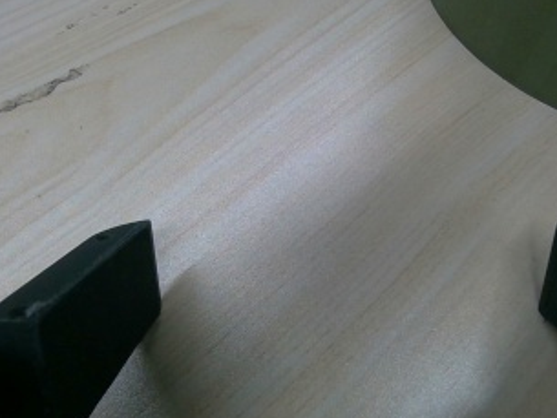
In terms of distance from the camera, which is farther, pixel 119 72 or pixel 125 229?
pixel 119 72

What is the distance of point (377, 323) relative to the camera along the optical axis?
94 mm

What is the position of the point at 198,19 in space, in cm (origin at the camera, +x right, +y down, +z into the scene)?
(-2.9, -6.9, 14.7)

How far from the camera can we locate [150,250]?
84mm

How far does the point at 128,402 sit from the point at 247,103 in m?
0.088

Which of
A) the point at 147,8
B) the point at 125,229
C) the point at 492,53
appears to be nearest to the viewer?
the point at 125,229

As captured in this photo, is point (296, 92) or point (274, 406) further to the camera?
point (296, 92)

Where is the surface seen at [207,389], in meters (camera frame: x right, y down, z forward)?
(-0.016, 0.041, 0.091)

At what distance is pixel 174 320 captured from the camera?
0.099m

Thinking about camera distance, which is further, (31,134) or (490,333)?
(31,134)

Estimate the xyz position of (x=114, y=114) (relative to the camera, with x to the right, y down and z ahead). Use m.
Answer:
(-0.051, -0.030, 0.129)

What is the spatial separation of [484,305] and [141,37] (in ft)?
0.459

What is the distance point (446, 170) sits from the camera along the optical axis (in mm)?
112

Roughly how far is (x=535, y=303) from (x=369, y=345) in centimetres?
4.4

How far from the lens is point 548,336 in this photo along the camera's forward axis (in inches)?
3.53

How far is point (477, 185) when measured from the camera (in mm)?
109

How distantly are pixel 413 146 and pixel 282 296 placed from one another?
0.059 meters

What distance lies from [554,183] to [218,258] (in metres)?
0.097

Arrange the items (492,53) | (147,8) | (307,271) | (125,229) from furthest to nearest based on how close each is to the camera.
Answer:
(147,8)
(492,53)
(307,271)
(125,229)

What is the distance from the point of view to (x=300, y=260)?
0.103m

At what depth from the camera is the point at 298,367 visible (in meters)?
0.092

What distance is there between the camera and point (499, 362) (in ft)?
0.290

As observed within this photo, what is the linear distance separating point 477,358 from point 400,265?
2.8 cm
